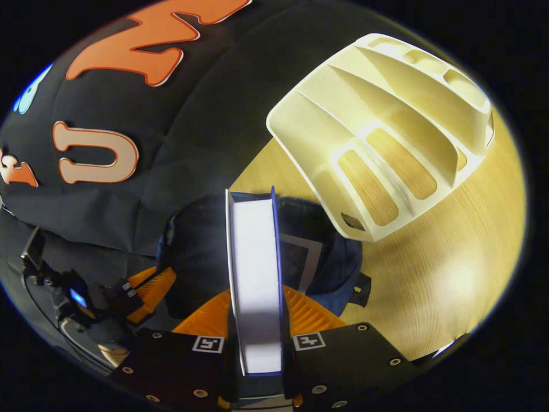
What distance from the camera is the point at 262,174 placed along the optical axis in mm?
547

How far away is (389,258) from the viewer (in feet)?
0.828

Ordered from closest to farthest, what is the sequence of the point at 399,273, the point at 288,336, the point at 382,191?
the point at 288,336 → the point at 399,273 → the point at 382,191

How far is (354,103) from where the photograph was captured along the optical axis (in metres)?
0.256

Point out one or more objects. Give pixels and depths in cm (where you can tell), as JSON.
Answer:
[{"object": "open schoolbag", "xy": [335, 269], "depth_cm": 27.4}, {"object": "bench", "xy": [444, 257]}]

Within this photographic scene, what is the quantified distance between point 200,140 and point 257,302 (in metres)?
0.463

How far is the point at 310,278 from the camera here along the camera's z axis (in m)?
0.294

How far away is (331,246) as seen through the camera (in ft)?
0.945

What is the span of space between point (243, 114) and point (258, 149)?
0.487ft

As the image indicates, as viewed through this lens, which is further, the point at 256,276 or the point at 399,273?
the point at 399,273

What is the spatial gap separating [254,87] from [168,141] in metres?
0.265

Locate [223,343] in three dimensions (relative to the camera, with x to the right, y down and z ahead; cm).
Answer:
(-2.0, 7.1, 5.9)

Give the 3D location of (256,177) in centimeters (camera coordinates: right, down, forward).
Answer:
(-5.5, -10.0, 56.5)

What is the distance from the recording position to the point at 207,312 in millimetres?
96

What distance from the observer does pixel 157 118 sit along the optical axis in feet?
1.041

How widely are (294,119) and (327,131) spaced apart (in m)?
0.074

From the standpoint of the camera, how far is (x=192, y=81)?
0.899 ft

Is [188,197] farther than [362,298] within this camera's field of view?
Yes
